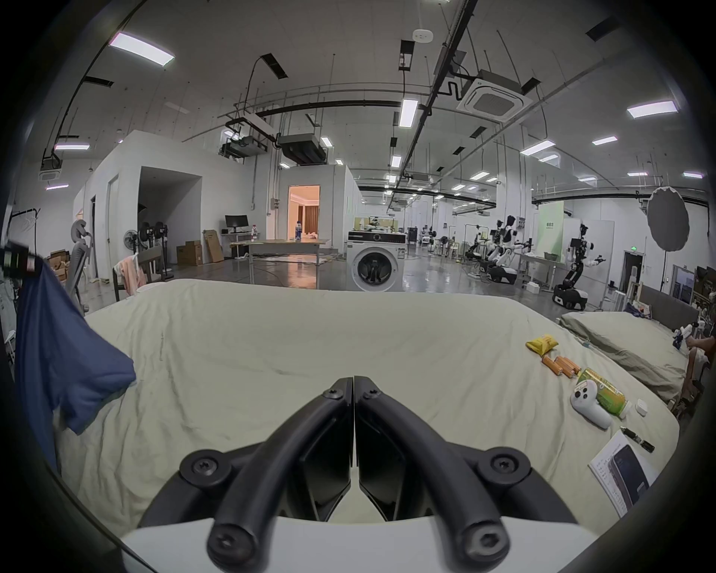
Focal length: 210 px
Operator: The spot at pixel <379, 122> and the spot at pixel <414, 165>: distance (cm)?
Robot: 223.3 cm
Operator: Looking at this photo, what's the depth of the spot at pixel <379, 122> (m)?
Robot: 6.579 m
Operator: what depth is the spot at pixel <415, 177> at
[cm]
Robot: 728.5 cm
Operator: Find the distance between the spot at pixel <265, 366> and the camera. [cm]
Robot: 40.5 cm
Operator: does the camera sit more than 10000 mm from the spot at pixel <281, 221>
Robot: no
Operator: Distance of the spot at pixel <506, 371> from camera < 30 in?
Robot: yes
